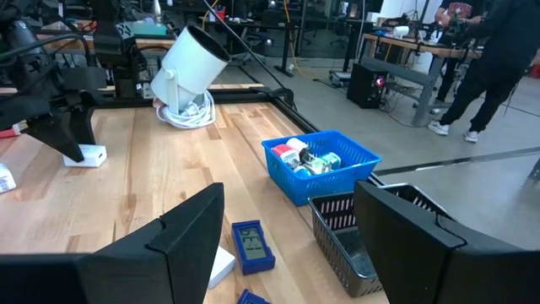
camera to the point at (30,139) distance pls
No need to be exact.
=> Estimated at 19in.
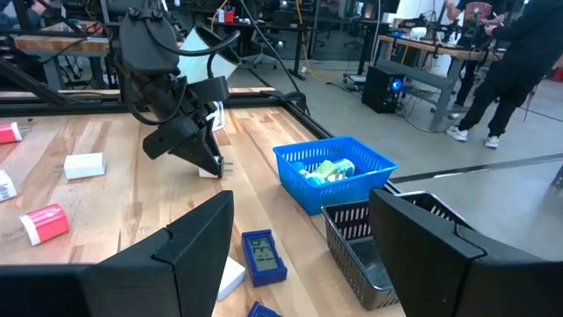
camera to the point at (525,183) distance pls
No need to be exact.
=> Estimated at 90in.
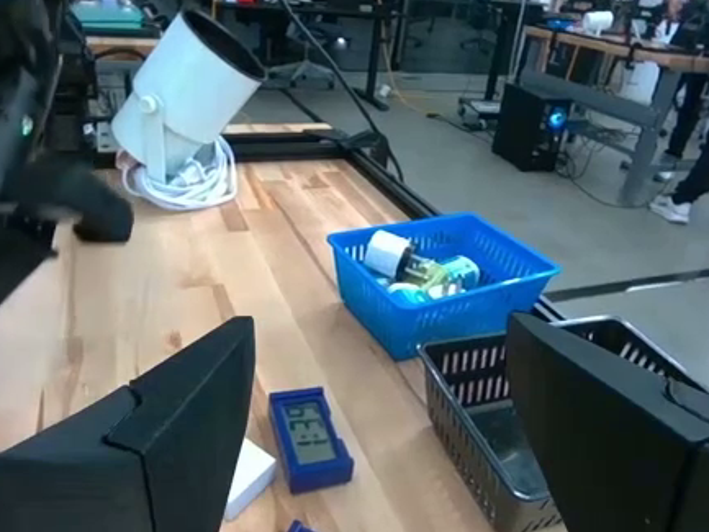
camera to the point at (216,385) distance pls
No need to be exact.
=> Estimated at 3in.
